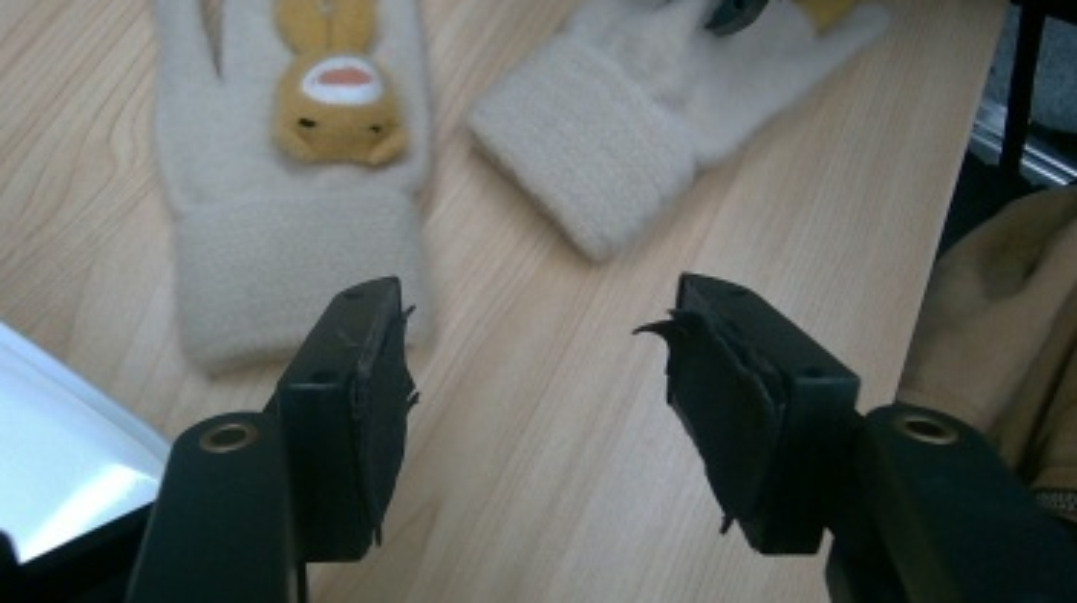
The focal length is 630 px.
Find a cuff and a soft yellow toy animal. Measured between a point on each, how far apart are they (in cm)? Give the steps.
Cuff: pixel (578, 134), depth ≈ 21.7 cm
Soft yellow toy animal: pixel (336, 111), depth ≈ 19.8 cm
Difference across the image ≈ 7.9 cm
Depth difference = 21.7 - 19.8 = 1.9 cm
Total distance = √(difference across the image² + depth difference²) = √(7.9² + 1.9²) = 8.1 cm
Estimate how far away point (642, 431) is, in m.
0.20
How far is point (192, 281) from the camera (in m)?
0.19
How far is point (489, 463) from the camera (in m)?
0.19
